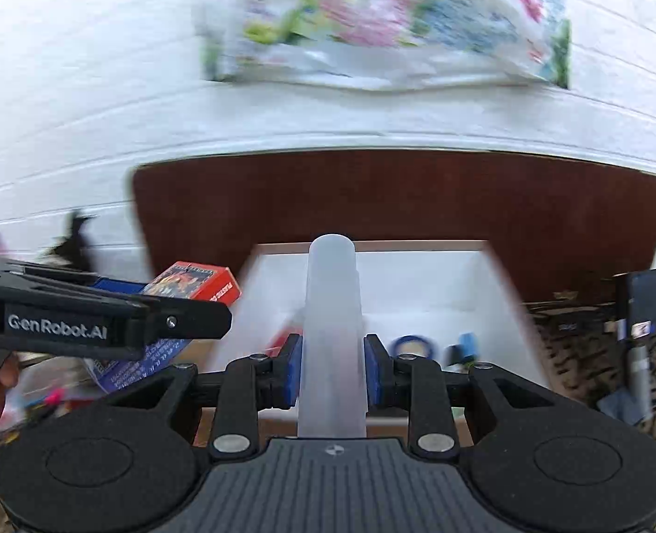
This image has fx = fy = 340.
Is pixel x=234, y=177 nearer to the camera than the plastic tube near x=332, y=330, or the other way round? the plastic tube near x=332, y=330
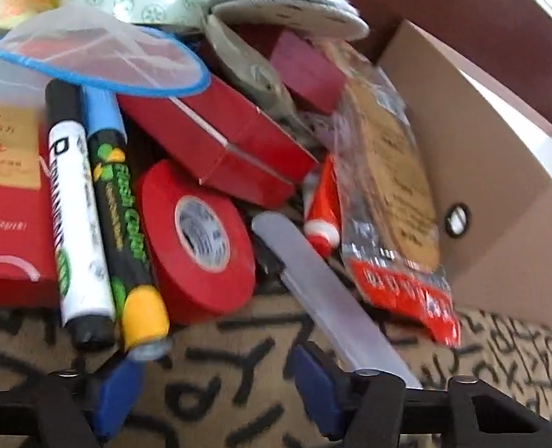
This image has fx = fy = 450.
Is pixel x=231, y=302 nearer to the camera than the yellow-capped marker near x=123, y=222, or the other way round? the yellow-capped marker near x=123, y=222
